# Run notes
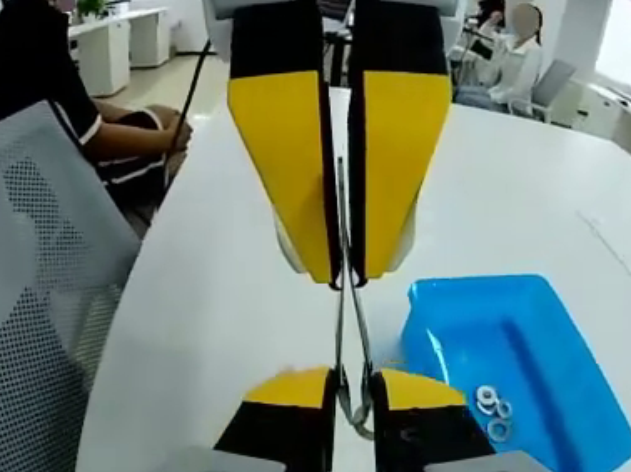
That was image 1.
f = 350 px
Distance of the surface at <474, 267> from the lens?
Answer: 0.32 metres.
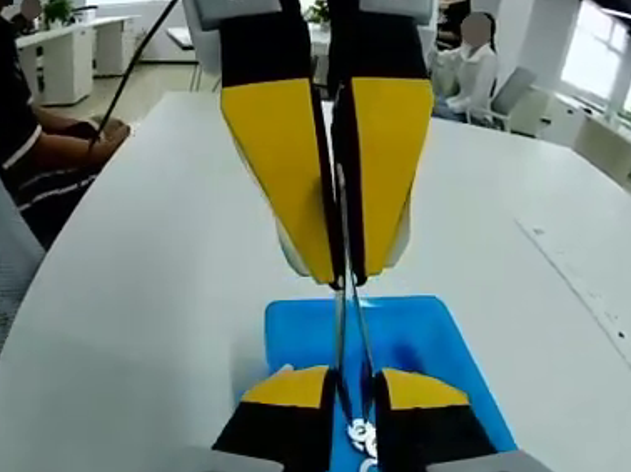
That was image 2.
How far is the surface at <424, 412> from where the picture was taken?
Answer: 0.08 metres.
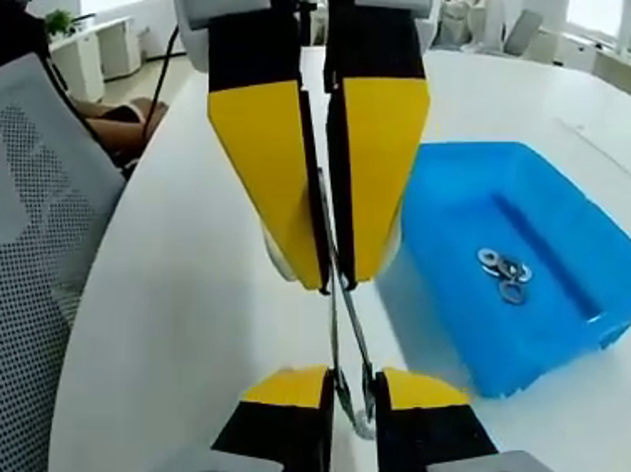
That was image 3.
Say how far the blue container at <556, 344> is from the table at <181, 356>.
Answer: 0.18 metres.
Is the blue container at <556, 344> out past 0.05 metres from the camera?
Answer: Yes.
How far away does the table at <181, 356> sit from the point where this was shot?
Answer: 0.17 metres.
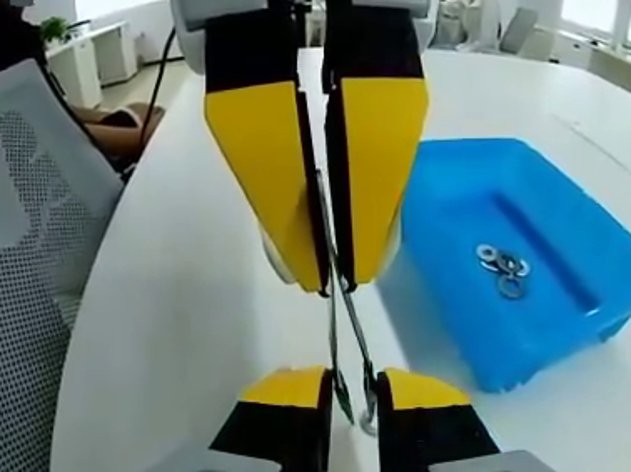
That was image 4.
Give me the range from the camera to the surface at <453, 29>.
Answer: 1.91 metres.
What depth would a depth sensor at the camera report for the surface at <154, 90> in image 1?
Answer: 2.86 metres.
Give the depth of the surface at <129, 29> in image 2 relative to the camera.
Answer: 3.19 metres.
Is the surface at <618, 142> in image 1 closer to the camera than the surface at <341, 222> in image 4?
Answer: No.
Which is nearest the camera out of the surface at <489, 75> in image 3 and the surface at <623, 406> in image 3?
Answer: The surface at <623, 406> in image 3.
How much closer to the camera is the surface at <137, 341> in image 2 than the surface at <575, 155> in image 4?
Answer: 0.10 metres.
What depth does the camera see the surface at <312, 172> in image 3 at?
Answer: 0.08 metres.
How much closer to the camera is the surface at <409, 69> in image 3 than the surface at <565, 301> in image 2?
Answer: 0.25 metres.
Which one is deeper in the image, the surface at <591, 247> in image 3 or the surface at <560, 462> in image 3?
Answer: The surface at <591, 247> in image 3.
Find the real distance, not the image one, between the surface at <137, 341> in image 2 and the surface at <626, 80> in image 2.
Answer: 6.65 metres.
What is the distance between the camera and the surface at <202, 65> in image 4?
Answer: 0.08 metres.
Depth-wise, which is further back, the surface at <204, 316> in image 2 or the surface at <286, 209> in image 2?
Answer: The surface at <204, 316> in image 2.
